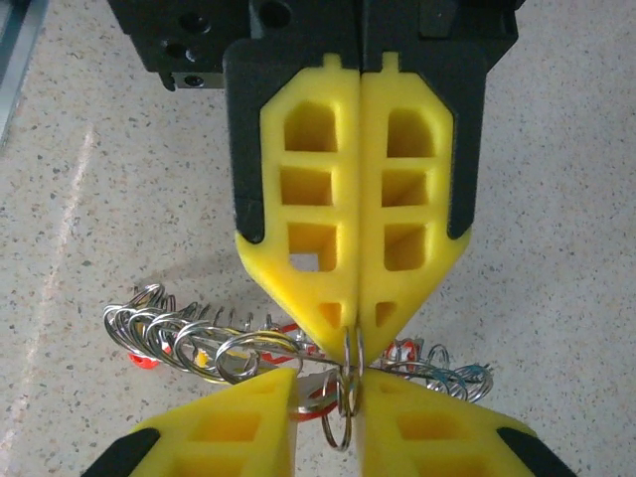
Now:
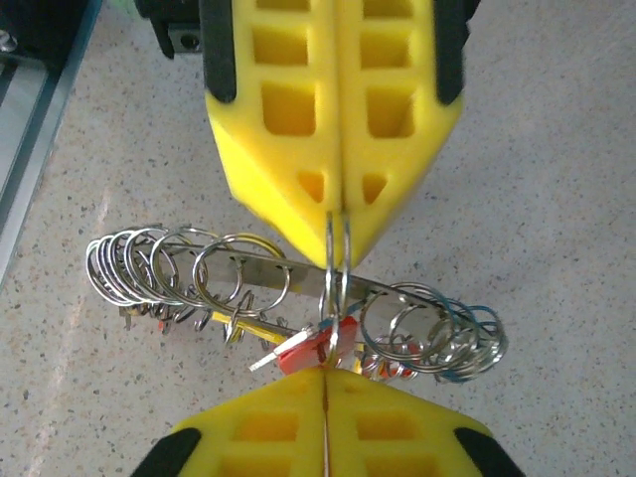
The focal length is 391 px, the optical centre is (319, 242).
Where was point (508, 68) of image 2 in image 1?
[530, 37]
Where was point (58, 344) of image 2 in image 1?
[28, 316]
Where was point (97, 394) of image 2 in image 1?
[71, 369]
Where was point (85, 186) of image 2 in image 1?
[58, 145]
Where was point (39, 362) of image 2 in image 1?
[8, 334]
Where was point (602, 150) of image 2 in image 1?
[616, 138]
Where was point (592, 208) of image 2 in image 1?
[596, 200]
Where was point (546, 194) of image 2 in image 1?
[551, 182]
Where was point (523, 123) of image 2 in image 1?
[537, 102]
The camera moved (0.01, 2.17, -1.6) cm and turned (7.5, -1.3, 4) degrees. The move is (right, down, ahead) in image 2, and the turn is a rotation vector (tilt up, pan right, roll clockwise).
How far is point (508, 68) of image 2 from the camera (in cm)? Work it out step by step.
Match in image 1: (530, 37)
Lens distortion: small
Corrected for the turn = (530, 37) rotated by (-7.5, 1.3, -4) degrees = (516, 83)
Shift in y = 83 − 68 = 15 px
Pixels from centre = 83 − 242 = -159 px
Depth = (focal length × move down − pixels from centre × move ahead) ÷ shift = (391 × 2.17 − (-159) × (-1.6)) ÷ 15 = (848.47 − 254.4) ÷ 15 = 594.07 ÷ 15 = 39.6 cm
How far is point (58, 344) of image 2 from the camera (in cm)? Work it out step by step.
Match in image 1: (28, 316)
Lens distortion: small
Corrected for the turn = (28, 316) rotated by (-7.5, 1.3, -4) degrees = (39, 390)
Shift in y = 390 − 344 = 46 px
Pixels from centre = 390 − 242 = 148 px
Depth = (focal length × move down − pixels from centre × move ahead) ÷ shift = (391 × 2.17 − 148 × (-1.6)) ÷ 46 = (848.47 − (-236.8)) ÷ 46 = 1085.27 ÷ 46 = 23.6 cm
